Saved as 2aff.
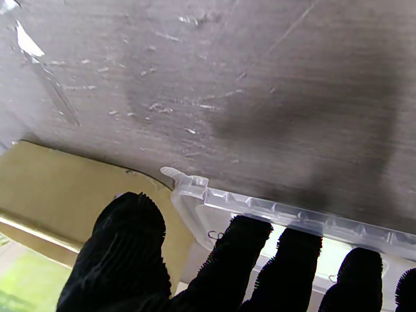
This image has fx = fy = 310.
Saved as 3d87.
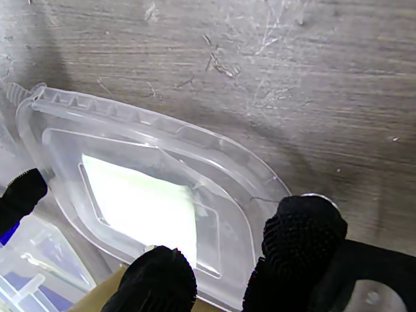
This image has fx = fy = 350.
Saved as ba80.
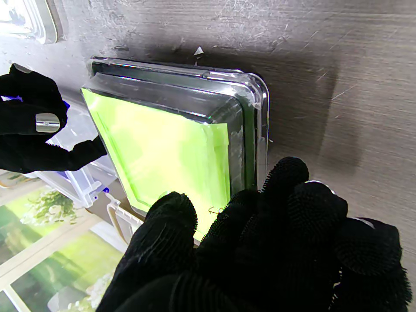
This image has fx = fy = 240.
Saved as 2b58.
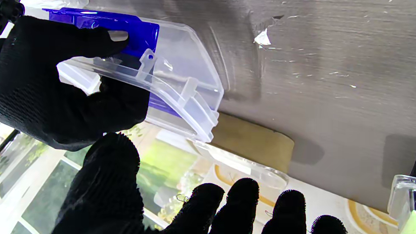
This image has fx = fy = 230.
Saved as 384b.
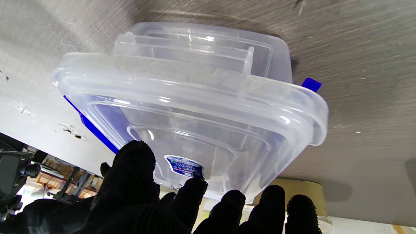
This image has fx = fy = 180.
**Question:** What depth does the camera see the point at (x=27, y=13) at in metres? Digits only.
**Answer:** 0.154

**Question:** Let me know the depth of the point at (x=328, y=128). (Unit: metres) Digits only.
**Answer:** 0.177

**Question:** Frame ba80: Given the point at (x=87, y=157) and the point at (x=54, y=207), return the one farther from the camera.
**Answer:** point at (x=54, y=207)

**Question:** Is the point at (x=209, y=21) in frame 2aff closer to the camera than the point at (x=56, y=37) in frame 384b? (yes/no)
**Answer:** Yes.

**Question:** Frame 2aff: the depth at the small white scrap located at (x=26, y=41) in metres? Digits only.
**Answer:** 0.138

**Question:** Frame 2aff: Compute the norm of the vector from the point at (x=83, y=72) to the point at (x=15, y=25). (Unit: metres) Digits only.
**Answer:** 0.030

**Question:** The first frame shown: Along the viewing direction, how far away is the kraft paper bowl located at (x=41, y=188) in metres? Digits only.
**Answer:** 0.207

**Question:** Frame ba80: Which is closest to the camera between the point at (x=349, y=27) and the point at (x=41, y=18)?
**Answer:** point at (x=349, y=27)

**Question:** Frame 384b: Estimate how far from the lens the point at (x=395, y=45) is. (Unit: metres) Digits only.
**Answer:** 0.100

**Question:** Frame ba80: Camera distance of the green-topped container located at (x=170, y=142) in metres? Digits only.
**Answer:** 0.145

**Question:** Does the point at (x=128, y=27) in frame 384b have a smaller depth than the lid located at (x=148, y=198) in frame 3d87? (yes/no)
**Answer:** Yes.

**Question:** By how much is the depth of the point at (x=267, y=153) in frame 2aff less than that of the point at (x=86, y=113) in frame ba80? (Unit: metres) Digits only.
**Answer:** 0.187

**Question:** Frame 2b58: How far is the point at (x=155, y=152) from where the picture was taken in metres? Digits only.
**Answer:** 0.646

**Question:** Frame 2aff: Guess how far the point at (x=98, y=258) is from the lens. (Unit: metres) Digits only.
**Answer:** 0.077

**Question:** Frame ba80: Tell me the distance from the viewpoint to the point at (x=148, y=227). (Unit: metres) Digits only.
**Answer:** 0.099

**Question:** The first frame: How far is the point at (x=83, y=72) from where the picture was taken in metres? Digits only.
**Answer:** 0.139

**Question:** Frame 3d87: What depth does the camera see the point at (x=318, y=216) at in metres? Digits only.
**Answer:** 0.104

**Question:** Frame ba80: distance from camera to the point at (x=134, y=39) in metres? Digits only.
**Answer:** 0.204

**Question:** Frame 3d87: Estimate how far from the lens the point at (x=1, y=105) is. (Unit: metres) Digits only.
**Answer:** 0.240

